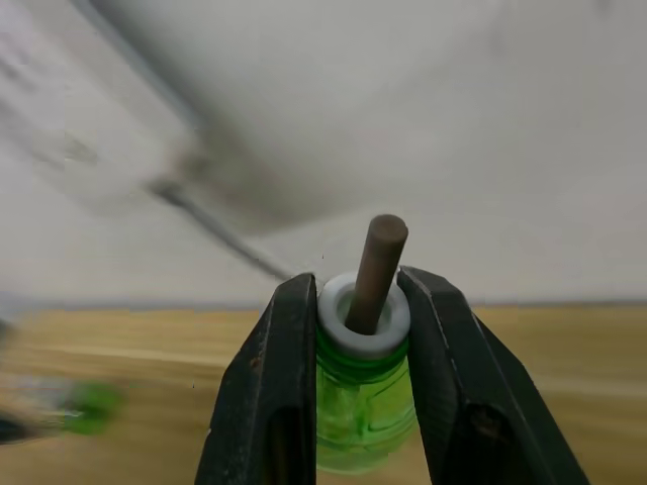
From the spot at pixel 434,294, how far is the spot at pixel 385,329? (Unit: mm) As the crow flies, the spot at pixel 434,294 to the spot at pixel 385,329 is 13 mm.
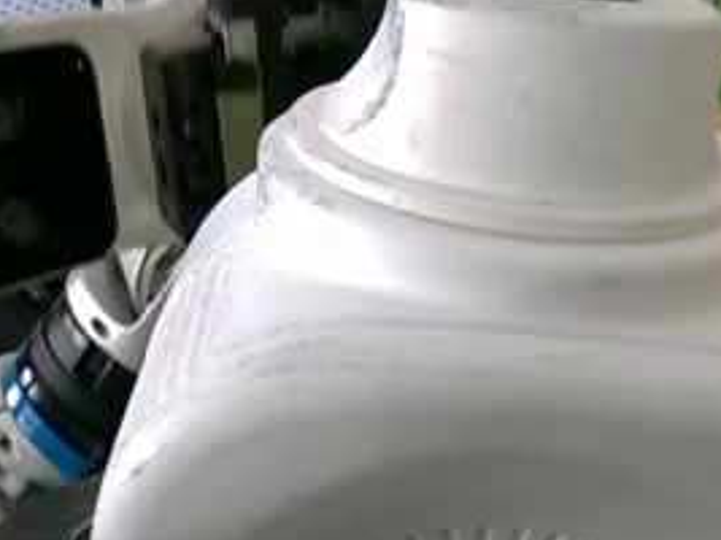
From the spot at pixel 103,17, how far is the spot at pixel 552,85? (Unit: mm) As the crow flies, the spot at pixel 103,17 to the spot at pixel 552,85 is 144 mm.
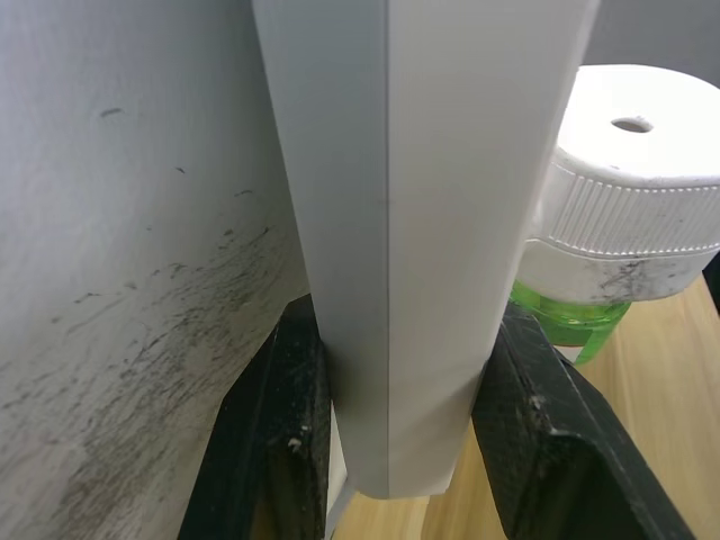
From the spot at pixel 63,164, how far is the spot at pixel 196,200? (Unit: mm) As the crow flies, the spot at pixel 63,164 to the spot at pixel 196,200 is 20 mm.
